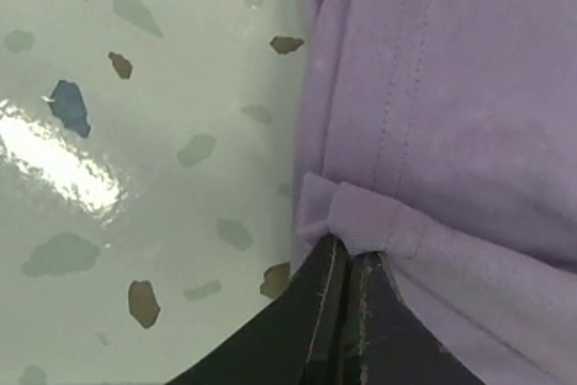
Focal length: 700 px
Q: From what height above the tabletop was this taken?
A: It's 7.8 in up.
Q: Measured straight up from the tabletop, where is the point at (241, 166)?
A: Its height is 0.0 in.
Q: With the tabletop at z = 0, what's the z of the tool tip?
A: The tips are 2.1 in up.
